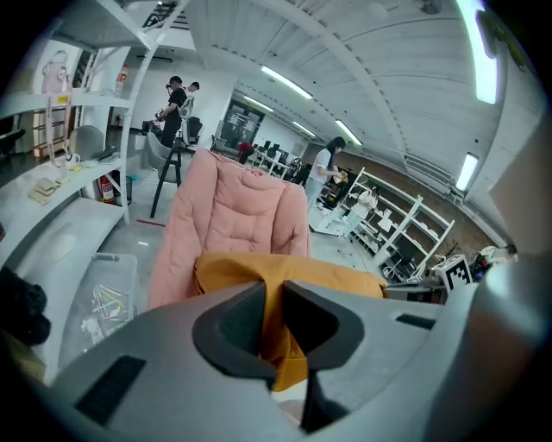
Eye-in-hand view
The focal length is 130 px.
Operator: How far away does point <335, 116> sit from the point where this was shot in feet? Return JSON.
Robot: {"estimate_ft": 10}
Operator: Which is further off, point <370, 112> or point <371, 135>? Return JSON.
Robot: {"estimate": "point <371, 135>"}
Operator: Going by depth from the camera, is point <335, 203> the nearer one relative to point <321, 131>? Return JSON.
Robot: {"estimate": true}
